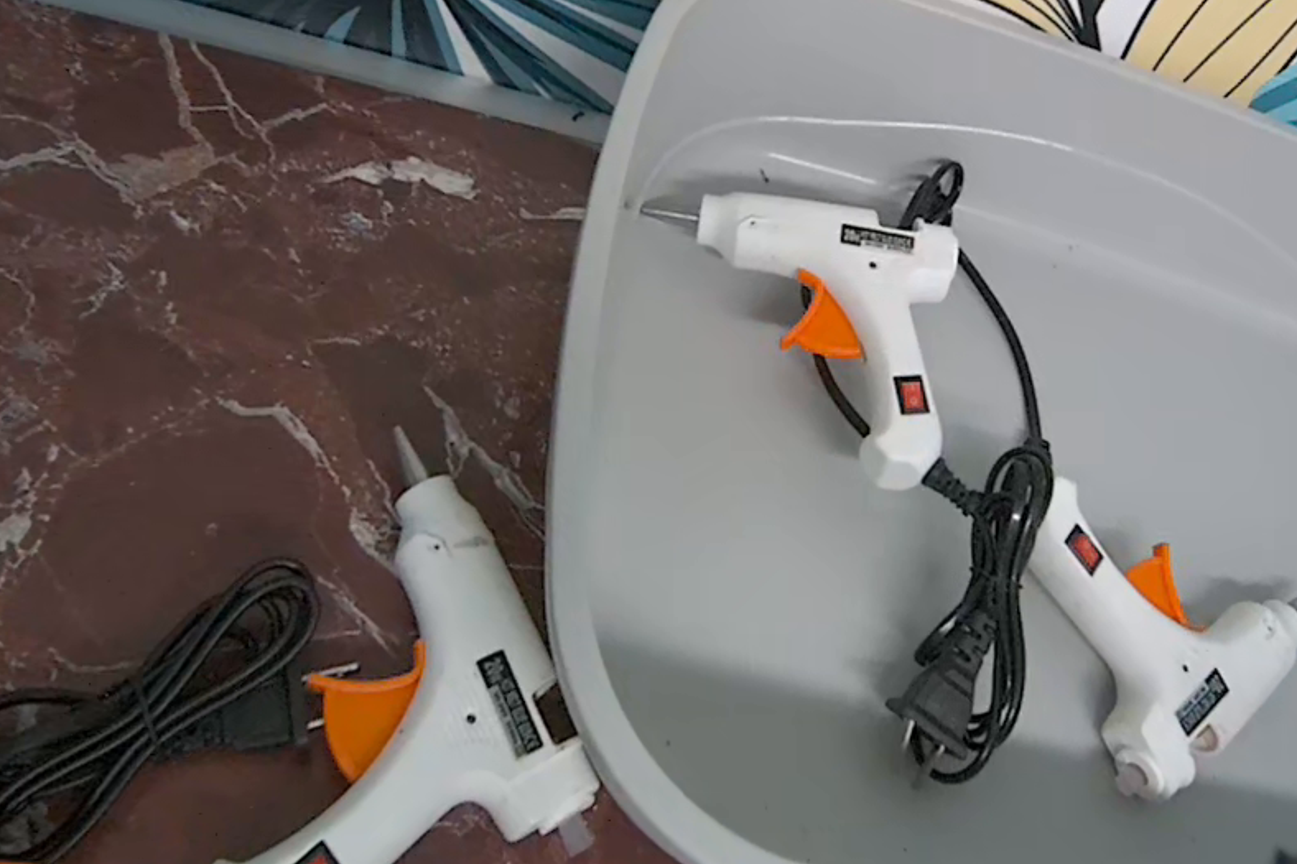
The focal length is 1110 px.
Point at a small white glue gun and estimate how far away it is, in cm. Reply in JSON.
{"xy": [873, 269], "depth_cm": 42.8}
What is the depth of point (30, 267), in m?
0.365
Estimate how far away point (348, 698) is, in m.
0.315
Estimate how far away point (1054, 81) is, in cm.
47.6
